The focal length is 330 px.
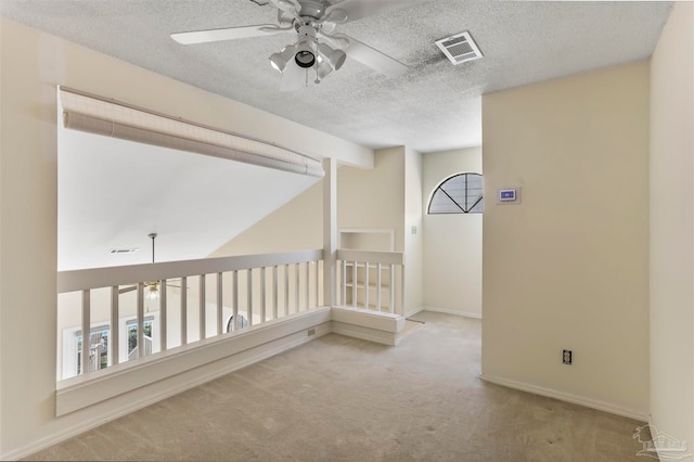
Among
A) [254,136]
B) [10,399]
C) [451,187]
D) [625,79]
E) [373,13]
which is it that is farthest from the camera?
[451,187]

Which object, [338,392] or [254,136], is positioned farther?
[254,136]

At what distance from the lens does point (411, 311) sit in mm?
4926

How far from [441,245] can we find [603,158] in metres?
2.83

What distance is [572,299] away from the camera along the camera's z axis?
245 centimetres

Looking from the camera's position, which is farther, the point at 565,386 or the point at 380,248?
the point at 380,248

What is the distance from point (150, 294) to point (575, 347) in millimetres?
4677

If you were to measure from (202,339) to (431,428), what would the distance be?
6.21 feet

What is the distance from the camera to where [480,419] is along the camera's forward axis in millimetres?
2178

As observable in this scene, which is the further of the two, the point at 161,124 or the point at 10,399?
the point at 161,124

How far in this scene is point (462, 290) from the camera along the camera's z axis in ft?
16.0

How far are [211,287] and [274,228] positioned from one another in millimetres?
2217

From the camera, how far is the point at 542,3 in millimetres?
1657

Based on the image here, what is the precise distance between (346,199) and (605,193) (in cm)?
350

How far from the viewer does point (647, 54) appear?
2.14m

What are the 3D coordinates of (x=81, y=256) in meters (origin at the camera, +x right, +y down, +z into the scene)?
(-3.30, 0.32, 4.16)

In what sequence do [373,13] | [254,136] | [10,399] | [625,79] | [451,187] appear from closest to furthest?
[373,13]
[10,399]
[625,79]
[254,136]
[451,187]

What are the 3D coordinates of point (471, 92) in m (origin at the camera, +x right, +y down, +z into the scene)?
(1.03, -1.14, 2.76)

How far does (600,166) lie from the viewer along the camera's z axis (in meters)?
2.36

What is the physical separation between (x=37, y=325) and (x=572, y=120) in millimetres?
3715

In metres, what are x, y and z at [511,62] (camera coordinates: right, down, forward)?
(1.11, -1.14, 2.25)

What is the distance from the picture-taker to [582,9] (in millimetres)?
1693

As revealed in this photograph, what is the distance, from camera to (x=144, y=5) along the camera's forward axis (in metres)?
1.69
